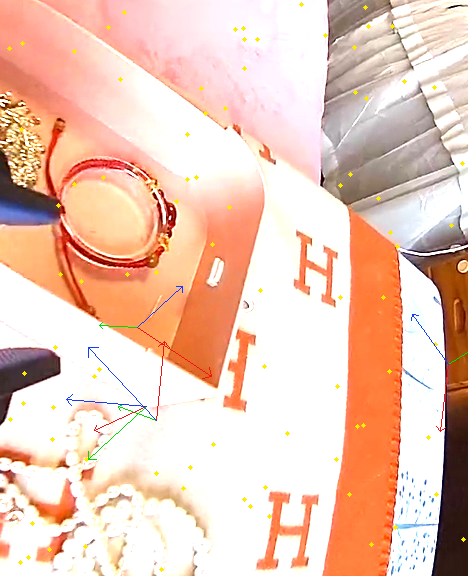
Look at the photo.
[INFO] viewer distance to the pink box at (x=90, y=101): 226 millimeters
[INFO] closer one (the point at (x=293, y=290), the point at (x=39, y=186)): the point at (x=39, y=186)
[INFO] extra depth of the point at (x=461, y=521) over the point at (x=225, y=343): 602 millimeters
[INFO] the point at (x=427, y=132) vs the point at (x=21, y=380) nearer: the point at (x=21, y=380)
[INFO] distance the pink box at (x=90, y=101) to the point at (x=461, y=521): 973 millimeters
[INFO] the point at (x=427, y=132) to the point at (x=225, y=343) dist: 1195 millimeters
